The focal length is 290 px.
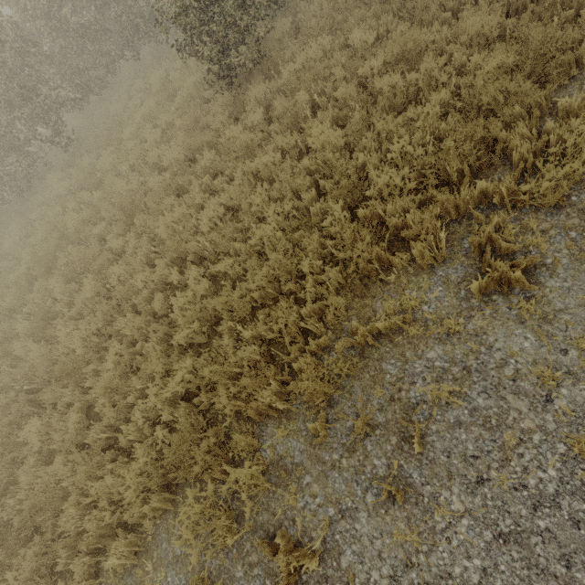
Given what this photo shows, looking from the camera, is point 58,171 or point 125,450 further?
point 58,171

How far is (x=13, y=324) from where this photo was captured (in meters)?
7.87

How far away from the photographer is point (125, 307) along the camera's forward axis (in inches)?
239

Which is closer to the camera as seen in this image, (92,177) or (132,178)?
(132,178)

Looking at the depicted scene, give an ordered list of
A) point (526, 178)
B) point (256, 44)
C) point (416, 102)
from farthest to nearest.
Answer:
point (256, 44), point (416, 102), point (526, 178)

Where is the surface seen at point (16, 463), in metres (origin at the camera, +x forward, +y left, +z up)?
(5.70, 5.37, -3.34)

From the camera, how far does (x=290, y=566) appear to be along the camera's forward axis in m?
2.91

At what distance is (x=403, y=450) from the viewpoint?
3059mm

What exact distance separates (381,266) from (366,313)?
793mm

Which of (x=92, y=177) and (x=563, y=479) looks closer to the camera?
(x=563, y=479)

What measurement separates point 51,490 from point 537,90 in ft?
30.2

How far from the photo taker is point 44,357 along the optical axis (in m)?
6.24

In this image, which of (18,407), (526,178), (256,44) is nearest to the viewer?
(526,178)

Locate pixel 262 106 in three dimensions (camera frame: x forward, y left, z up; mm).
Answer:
(7348, 746, 4673)

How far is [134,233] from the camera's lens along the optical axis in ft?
24.4

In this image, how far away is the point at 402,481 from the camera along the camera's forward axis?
2951mm

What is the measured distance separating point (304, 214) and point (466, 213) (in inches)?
100

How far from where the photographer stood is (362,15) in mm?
6707

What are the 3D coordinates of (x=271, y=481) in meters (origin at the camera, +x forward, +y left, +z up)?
(3.51, 0.26, -2.26)

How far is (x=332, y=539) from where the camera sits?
3.00 m

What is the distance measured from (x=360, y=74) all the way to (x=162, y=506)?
8183 millimetres

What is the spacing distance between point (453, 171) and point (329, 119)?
2875mm

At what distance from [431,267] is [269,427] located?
298 cm
